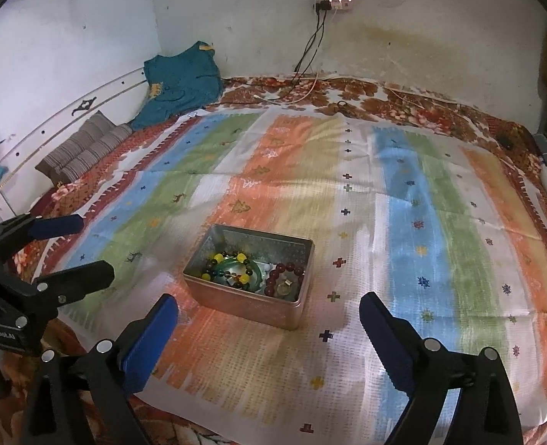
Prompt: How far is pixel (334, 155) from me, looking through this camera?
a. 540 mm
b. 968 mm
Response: a

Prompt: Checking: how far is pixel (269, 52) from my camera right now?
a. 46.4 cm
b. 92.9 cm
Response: b

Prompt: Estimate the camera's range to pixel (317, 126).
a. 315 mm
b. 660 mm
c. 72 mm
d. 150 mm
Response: b

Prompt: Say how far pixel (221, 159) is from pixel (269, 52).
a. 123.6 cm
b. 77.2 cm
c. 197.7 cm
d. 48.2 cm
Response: b

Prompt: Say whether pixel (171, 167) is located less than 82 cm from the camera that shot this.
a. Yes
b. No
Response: a

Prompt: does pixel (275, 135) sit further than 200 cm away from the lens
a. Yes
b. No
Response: b

